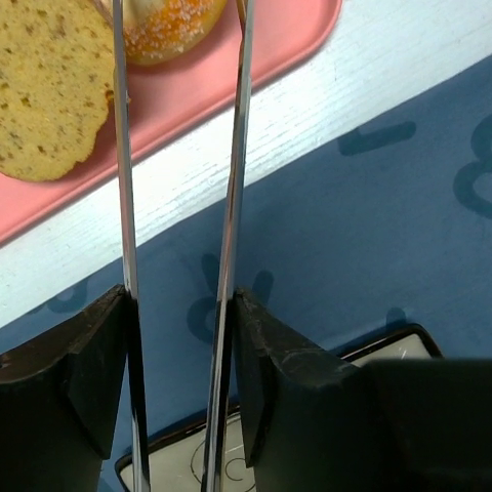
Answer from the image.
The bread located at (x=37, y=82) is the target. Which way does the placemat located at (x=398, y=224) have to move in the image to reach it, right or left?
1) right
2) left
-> 2)
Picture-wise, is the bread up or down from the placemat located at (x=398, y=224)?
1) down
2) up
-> 2)
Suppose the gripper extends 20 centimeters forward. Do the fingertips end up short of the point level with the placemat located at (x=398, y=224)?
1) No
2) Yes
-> 1)
